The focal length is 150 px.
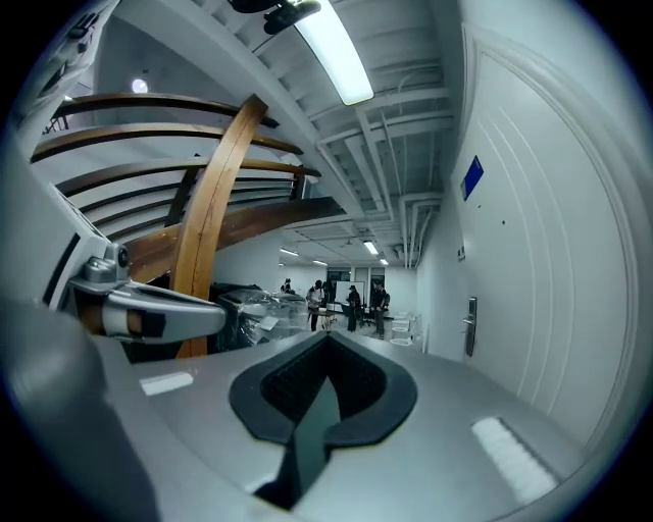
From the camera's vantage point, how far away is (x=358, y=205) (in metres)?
2.054

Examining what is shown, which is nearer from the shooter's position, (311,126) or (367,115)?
(367,115)

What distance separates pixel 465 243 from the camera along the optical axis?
2.548 feet

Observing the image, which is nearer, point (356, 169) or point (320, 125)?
point (320, 125)

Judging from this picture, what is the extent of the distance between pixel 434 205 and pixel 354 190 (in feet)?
3.406

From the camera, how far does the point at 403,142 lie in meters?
1.030

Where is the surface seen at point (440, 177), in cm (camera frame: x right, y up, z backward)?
(119.5, 85.8, -135.1)

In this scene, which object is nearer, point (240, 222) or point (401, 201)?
point (240, 222)

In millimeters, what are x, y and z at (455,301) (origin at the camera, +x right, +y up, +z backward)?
(1117, -395, -1118)

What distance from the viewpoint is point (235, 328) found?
2.775ft

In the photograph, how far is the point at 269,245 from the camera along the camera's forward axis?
2.556 meters

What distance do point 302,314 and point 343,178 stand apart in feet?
4.677

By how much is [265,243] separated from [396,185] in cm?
217.4

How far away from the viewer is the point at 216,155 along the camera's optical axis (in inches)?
20.92

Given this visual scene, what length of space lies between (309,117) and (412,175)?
127.5cm

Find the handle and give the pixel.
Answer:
(471, 323)

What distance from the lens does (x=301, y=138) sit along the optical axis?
1043 millimetres

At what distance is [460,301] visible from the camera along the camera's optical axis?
3.259ft
